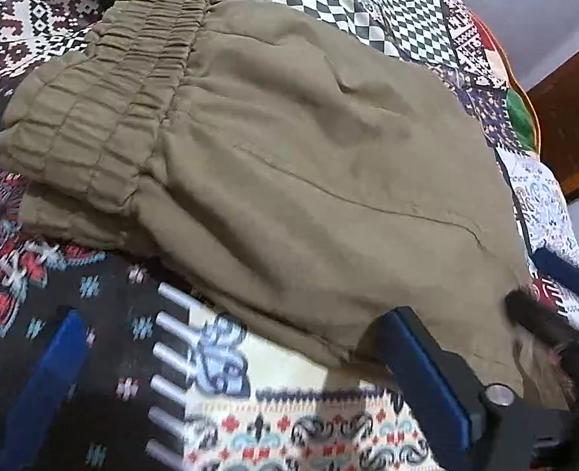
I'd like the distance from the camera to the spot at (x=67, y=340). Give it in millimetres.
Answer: 87 millimetres.
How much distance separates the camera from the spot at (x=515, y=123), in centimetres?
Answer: 52.9 centimetres.
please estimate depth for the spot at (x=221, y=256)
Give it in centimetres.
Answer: 11.8 centimetres.
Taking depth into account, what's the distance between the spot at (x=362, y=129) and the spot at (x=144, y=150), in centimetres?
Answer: 9.1 centimetres.
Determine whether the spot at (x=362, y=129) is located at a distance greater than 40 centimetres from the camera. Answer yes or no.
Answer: No.
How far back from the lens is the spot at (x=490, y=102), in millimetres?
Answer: 517 millimetres.
